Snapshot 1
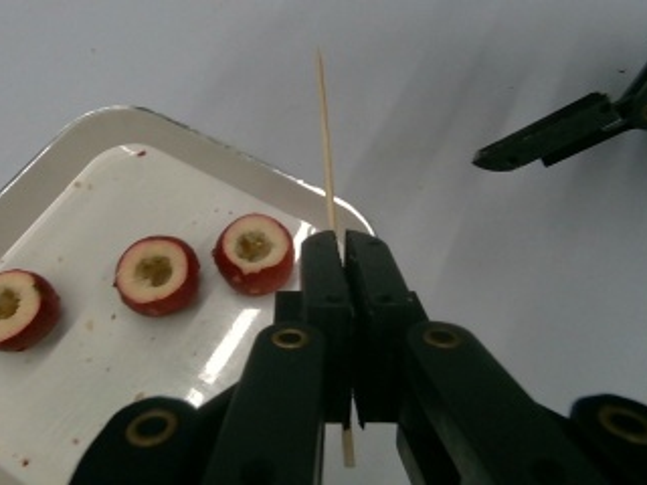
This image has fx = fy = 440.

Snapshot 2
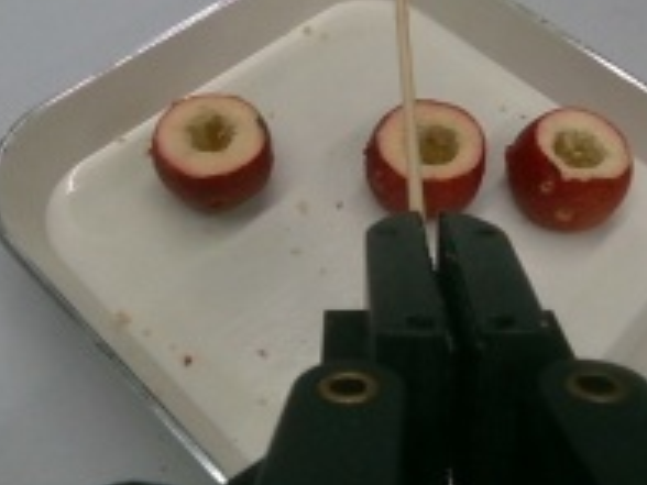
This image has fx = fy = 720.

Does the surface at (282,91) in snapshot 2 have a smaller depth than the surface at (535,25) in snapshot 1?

Yes.

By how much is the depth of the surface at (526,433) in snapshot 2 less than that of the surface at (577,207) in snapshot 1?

135 millimeters.

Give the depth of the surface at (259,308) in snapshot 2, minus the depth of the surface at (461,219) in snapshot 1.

-32 millimeters.

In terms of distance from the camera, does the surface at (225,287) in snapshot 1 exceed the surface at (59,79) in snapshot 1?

No.

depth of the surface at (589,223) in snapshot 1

205 millimeters.

